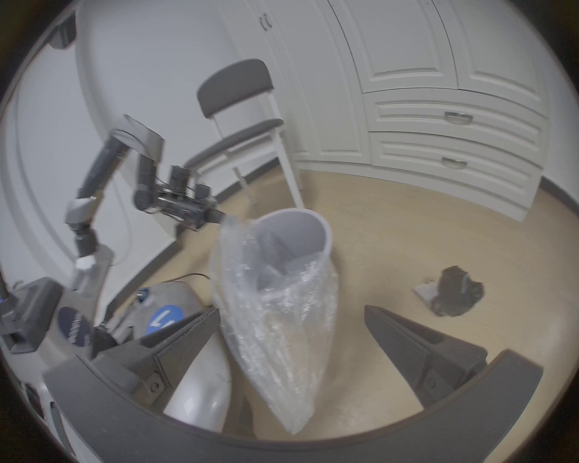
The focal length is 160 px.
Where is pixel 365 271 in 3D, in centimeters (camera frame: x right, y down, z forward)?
(23.3, 12.0, 43.8)

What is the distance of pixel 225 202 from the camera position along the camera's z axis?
127.9 cm

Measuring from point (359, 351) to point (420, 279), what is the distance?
0.839ft

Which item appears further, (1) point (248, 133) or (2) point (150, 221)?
(2) point (150, 221)

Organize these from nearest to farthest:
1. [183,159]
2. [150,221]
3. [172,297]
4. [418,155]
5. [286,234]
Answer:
1. [172,297]
2. [286,234]
3. [418,155]
4. [150,221]
5. [183,159]

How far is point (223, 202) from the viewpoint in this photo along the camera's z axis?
1300 millimetres

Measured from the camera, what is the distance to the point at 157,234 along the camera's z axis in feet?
2.72

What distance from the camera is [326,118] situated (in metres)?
0.73

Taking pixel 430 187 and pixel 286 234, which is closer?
pixel 286 234

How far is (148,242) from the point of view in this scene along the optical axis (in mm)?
800

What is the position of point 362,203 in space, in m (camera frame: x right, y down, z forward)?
(0.336, -0.130, 0.669)

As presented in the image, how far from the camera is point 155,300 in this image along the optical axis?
0.25 metres

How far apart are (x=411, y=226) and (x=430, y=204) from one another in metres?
0.18

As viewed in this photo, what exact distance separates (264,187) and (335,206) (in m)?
0.68

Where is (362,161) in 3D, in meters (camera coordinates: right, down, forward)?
(0.402, -0.387, 0.768)

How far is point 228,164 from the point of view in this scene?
19.24 inches

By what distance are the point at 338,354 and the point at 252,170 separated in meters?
1.46

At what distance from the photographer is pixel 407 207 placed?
21.67 inches

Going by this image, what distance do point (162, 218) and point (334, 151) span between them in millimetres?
1207

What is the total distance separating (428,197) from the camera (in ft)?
1.78

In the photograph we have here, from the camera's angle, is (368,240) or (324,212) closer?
(368,240)

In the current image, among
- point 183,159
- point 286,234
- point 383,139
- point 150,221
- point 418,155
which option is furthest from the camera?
point 183,159

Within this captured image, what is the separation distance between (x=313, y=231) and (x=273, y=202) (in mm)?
649
